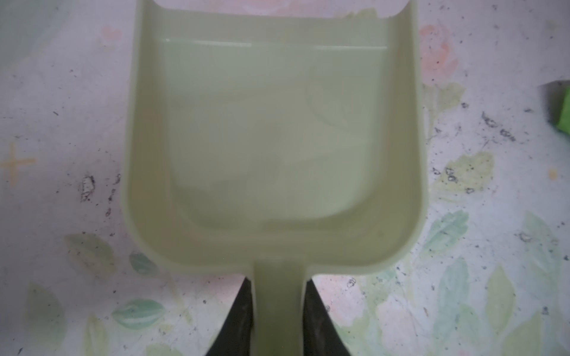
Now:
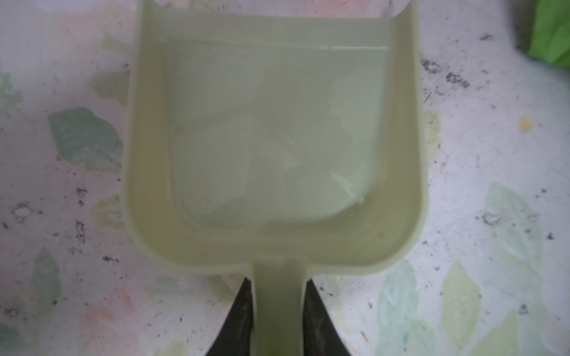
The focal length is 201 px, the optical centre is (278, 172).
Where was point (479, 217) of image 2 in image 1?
[517, 234]
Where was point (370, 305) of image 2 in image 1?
[432, 288]
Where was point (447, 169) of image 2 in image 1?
[496, 195]
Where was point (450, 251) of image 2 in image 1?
[495, 256]
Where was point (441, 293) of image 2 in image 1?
[486, 287]
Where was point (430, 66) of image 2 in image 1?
[489, 122]
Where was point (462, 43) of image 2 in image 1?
[512, 111]
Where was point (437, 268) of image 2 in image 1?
[485, 267]
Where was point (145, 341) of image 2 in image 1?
hidden
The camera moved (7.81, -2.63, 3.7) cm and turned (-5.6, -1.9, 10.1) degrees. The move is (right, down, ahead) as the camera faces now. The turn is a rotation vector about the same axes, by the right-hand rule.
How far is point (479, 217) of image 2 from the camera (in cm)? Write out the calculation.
Match in image 1: (517, 234)
Lens distortion: small
Without the rotation = (517, 234) rotated by (5.6, 1.9, -10.1) degrees = (536, 171)
Shift in x = 536 - 479 = 57 px
Pixels from centre = 536 - 278 = 258 px
Depth = (focal length * move right - pixels from centre * move ahead) / shift = (201 * 7.81 - 258 * 3.7) / 57 = (1569.81 - 954.6) / 57 = 615.21 / 57 = 10.8 cm
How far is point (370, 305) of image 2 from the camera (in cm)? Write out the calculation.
Match in image 1: (432, 288)
Lens distortion: small, but non-square pixels can throw off triangulation
Estimated depth ~ 11.3 cm
